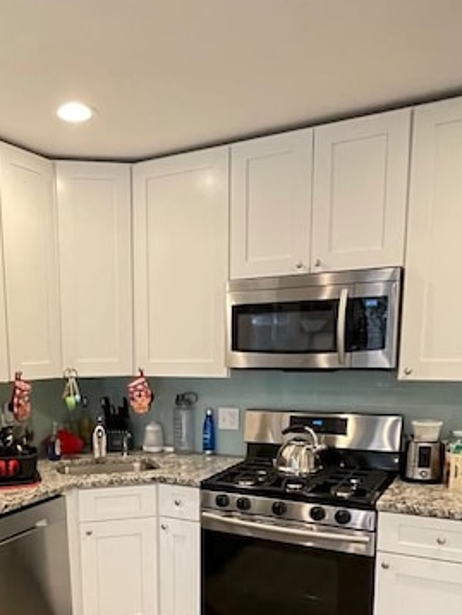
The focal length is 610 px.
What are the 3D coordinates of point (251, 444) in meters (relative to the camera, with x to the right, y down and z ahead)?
(0.11, 0.75, 3.31)

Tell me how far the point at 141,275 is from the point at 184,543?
143cm

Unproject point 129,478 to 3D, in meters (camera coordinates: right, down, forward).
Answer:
(-0.48, 0.81, 2.78)

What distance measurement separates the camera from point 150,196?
3.39m

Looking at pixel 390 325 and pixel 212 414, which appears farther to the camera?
pixel 212 414

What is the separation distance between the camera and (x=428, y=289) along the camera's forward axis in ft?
9.28

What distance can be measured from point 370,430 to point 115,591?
1.48 m

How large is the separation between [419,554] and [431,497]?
24cm

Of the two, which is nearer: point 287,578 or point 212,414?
point 287,578

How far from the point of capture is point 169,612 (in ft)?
9.24

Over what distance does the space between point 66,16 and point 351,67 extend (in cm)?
106

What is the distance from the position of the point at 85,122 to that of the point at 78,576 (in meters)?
2.06

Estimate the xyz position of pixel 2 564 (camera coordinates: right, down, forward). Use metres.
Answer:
(-0.92, 1.02, 2.21)

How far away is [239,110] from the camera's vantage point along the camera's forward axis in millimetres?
2913

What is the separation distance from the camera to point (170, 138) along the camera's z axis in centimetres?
318

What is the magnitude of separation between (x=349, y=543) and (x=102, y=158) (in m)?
2.28

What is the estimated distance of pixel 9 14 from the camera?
2.00 m

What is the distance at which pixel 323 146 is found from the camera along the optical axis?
3.05 meters

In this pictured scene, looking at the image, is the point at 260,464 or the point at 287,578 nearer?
the point at 287,578

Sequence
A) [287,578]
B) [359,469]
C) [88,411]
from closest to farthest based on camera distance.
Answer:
1. [287,578]
2. [359,469]
3. [88,411]

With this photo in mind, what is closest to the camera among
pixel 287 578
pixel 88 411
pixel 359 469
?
pixel 287 578

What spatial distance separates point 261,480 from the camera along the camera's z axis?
109 inches

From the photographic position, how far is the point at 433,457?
283 centimetres
